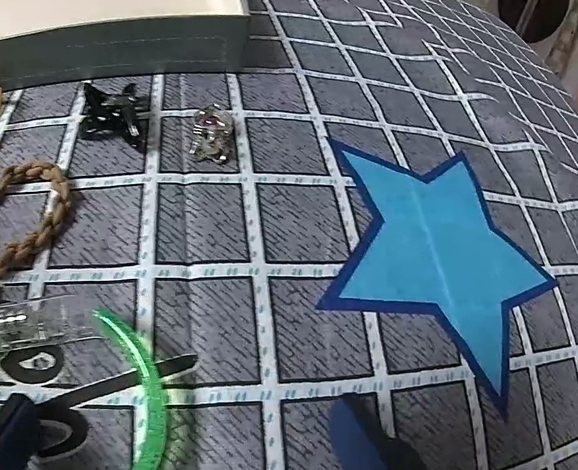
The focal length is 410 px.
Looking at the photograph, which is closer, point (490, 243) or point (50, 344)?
point (50, 344)

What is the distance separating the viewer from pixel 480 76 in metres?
0.29

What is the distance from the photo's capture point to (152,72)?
198mm

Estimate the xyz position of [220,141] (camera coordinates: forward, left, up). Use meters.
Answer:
(0.171, 0.028, 0.041)

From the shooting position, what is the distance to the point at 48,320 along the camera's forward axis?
0.11 meters

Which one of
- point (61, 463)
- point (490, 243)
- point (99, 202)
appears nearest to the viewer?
point (61, 463)

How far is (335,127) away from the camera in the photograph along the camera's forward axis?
19.9 cm

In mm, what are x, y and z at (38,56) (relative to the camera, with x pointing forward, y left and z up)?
(167, 120, 98)

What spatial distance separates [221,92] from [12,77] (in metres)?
0.11

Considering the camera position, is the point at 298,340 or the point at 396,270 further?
the point at 396,270

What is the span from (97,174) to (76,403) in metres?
0.09

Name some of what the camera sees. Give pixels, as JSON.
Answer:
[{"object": "green bangle", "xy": [54, 422]}]

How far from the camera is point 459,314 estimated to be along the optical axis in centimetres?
15.5

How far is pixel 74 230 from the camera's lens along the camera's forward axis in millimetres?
136

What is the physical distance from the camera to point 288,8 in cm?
28.3

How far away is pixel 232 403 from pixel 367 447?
1.85 inches

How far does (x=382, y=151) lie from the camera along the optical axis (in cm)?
19.8
